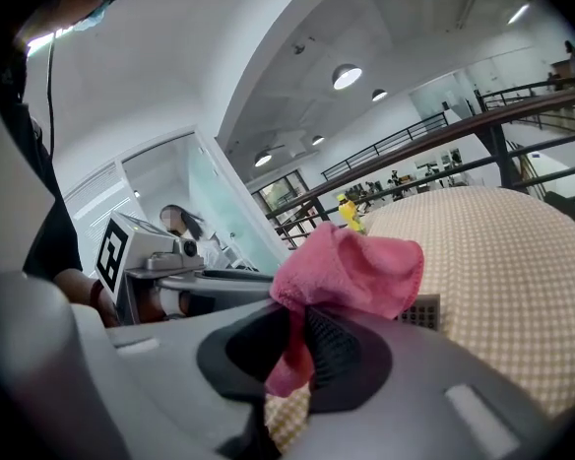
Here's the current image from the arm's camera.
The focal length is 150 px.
**Question:** Need depth of the surface at (298, 111) from the camera.
**Answer:** About 4.36 metres.

**Question:** What's the front-to-back distance from the surface at (421, 146) to the surface at (283, 128), relative to the camera?
**Answer:** About 4.23 metres.

**Question:** How do the surface at (247, 202) and the surface at (347, 163) compare, which is closer to the camera?
**Answer:** The surface at (247, 202).

**Question:** What's the camera depth reading for the surface at (260, 230)?
**Answer:** About 1.78 metres.

**Question:** Could you estimate how far the surface at (247, 135) is from the camera?
**Answer:** About 4.08 metres.

**Question:** Checking: how far is the surface at (298, 111) from the surface at (421, 146)?
**Answer:** About 5.34 metres.

**Question:** Give me the direct distance from the surface at (247, 135) to the surface at (260, 230).
**Answer:** About 3.83 metres.

